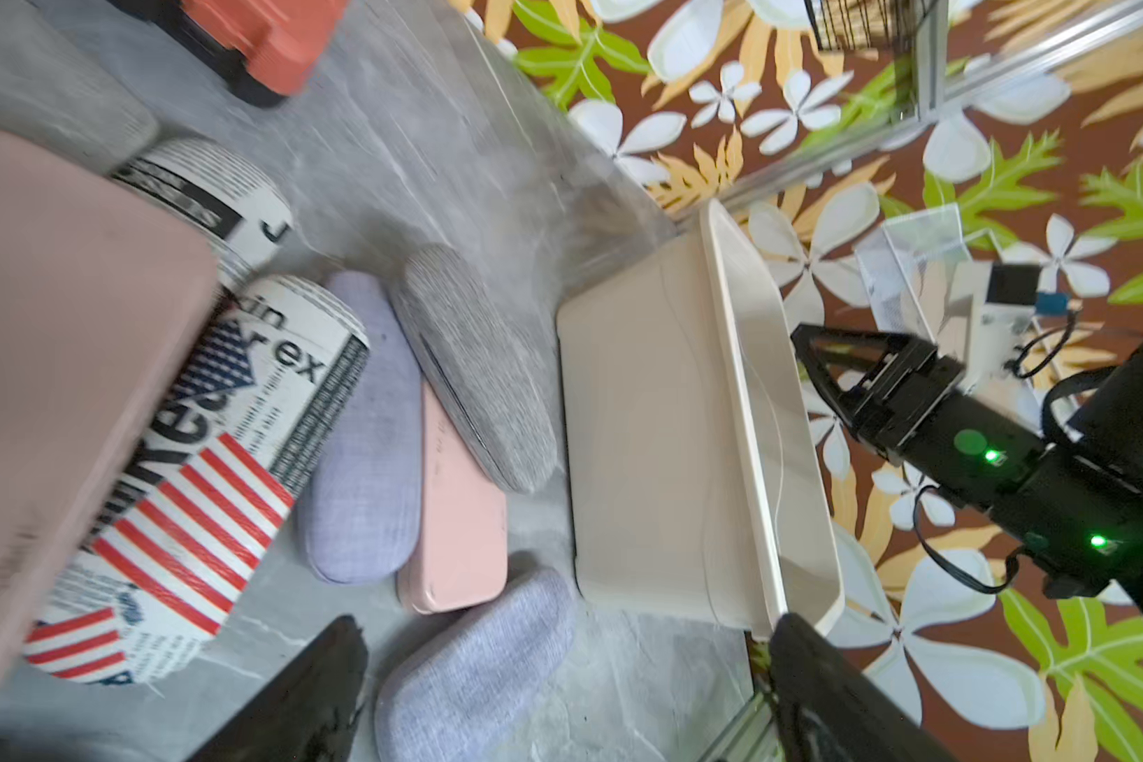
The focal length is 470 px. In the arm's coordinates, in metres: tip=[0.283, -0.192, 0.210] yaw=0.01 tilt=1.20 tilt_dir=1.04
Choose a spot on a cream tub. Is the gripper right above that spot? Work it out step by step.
Cream tub: pixel (639, 434)
Spot straight below the gripper: (227, 634)
Error right in the image ≈ 0.236 m
Error up in the image ≈ 0.132 m
Image right, in the arm's axes = (cos(yaw), sin(yaw)) = (cos(0.01), sin(0.01)) = (1.000, 0.010)
Image up, in the arm's axes = (-sin(yaw), cos(yaw)) = (-0.010, 1.000)
Move = error right · image right + error up · image up = 0.236 · (1.000, 0.010) + 0.132 · (-0.010, 1.000) = (0.235, 0.134) m
Goal = tip + move = (0.283, -0.192) + (0.235, 0.134) = (0.518, -0.058) m
Distance to move = √(0.235² + 0.134²) = 0.271 m
Lined up (within 0.02 m)? 0.271 ≥ 0.02, so no
